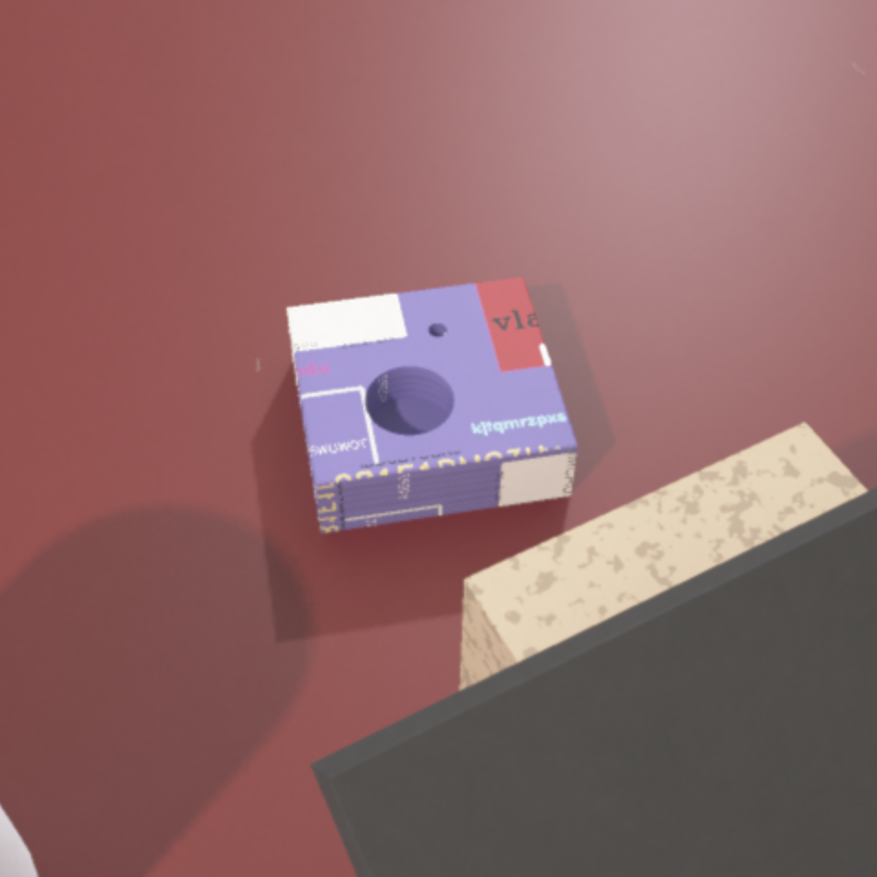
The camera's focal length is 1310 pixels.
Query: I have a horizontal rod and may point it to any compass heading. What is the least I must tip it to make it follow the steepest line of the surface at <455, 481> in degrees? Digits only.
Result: 90
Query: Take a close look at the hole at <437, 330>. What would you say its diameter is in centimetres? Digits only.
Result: 0.5
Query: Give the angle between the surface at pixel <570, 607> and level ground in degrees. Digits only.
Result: 0
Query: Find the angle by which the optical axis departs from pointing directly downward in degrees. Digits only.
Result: 38
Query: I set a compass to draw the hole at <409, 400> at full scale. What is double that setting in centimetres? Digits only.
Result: 2.4
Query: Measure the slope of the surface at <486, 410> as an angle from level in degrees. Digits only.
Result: 0
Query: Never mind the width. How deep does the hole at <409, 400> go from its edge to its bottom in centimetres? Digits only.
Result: 1.3
